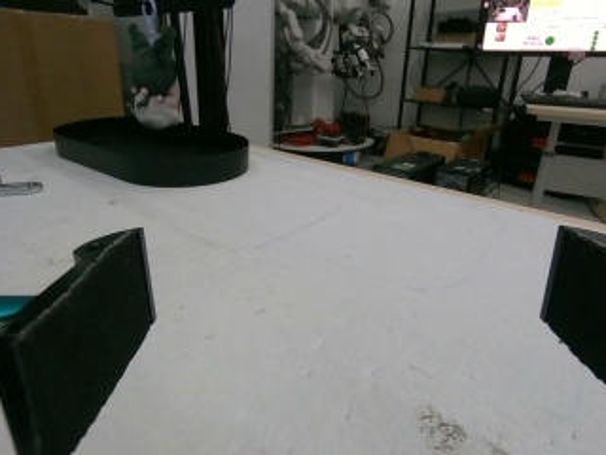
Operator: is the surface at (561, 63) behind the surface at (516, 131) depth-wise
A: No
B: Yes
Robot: A
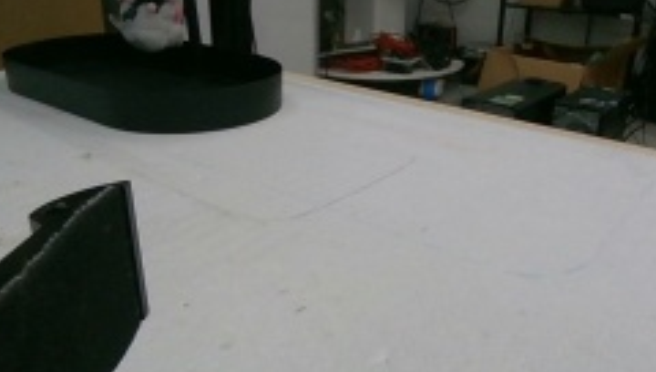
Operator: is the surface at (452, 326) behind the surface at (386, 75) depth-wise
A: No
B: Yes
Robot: A
